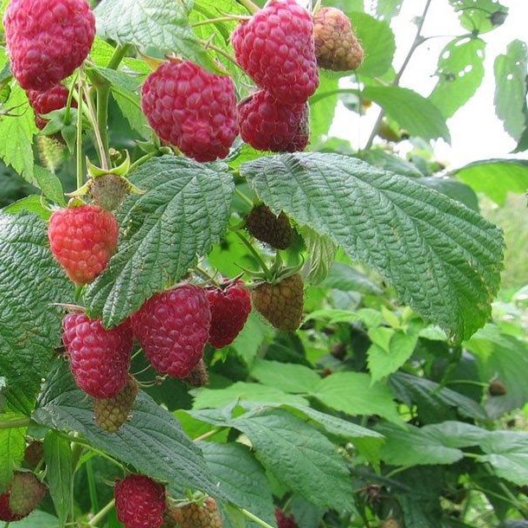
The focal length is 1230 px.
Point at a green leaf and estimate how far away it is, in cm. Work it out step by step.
Position in the image: (391, 231)
Endpoints: (259, 158), (495, 291)
Span in pixels = sqrt((495 - 259)**2 + (291 - 158)**2) = 271 px
True span ~ 7.3 cm
Distance = focal length * true span / span in pixels = 1230 * 7.3 / 271 = 33.1 cm
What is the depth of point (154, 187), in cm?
33.0
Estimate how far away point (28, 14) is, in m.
0.306
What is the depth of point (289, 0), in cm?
31.5
